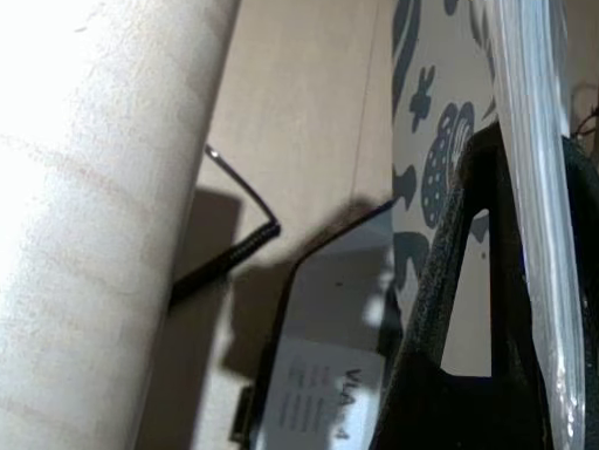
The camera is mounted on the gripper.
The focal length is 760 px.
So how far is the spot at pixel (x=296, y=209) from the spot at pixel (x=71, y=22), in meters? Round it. Roughly 0.84 meters.
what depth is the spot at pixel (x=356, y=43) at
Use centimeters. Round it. Roughly 115 centimeters.
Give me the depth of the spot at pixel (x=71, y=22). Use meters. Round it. Roughly 0.21 meters.
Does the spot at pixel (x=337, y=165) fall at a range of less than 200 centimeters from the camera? Yes.
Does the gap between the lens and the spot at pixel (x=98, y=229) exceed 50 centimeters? No.
